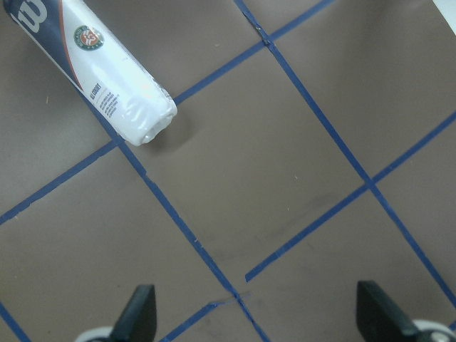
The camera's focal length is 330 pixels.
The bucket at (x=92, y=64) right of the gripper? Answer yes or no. No
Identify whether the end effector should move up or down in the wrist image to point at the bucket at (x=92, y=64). up
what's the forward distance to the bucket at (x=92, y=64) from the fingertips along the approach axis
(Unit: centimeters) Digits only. 20.9
